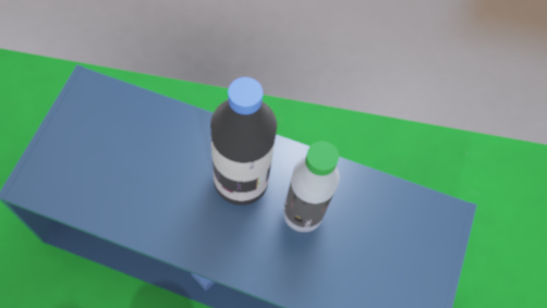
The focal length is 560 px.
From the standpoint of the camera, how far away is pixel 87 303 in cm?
75.4

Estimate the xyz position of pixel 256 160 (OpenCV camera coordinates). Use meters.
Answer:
(-0.017, 0.007, 0.556)

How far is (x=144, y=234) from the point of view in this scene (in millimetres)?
630

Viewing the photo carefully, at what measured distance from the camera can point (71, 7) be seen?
1958 mm

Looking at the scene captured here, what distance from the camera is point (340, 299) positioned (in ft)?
2.012

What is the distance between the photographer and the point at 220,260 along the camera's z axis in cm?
62.3

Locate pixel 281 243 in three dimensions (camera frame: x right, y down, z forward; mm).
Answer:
(9, 102, 638)

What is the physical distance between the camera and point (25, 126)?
869mm

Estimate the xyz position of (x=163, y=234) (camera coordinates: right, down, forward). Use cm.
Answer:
(-12.4, 9.2, 63.2)

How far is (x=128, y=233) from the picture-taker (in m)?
0.629

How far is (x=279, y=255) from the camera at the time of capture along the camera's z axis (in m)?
0.631

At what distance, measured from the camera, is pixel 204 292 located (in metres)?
0.765
